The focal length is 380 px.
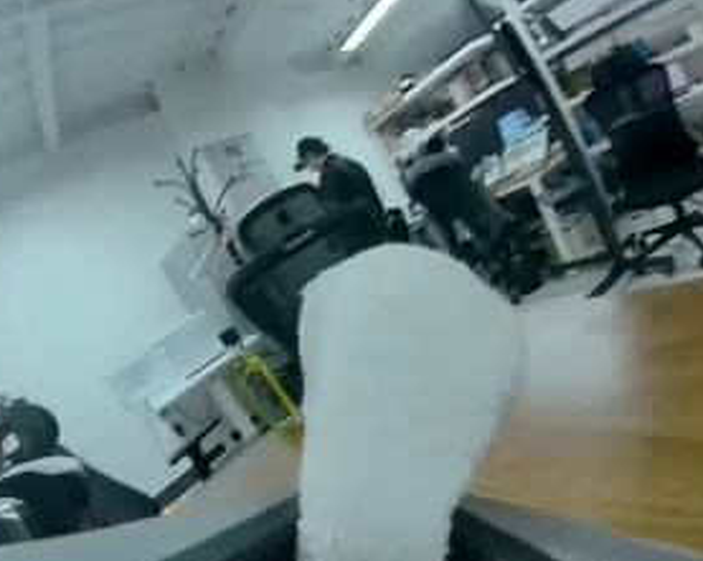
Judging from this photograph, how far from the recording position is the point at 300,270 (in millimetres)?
1145

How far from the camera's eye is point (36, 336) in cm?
217.5

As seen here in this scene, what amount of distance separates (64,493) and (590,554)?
22.5 cm

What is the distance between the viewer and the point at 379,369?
0.077m

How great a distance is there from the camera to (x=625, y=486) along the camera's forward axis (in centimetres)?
21.1

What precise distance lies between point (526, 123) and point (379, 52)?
2364 millimetres

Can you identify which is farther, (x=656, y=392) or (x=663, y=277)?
(x=663, y=277)

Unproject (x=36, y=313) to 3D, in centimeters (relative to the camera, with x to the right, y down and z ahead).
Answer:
(-214.0, 20.6, 221.0)

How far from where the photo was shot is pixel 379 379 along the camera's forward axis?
0.077 meters

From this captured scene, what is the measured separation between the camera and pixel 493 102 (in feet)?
9.674

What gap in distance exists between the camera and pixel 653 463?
211mm

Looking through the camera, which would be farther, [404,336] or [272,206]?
[272,206]

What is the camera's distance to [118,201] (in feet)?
8.676

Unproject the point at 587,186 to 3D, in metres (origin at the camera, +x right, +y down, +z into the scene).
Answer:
(1.136, -0.464, 1.645)

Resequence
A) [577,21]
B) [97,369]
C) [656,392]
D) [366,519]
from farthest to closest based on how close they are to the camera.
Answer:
[577,21] → [97,369] → [656,392] → [366,519]

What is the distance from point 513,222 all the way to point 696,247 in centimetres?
108.9

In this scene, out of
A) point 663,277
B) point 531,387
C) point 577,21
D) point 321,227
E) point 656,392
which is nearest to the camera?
point 656,392

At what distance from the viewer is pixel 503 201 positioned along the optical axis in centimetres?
260.8

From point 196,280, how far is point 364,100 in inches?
109.49

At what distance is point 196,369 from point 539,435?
1.852 metres

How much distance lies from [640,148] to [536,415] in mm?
2160

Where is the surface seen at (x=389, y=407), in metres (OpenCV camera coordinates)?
(0.008, 0.026, 0.077)

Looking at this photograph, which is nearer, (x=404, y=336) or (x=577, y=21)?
(x=404, y=336)
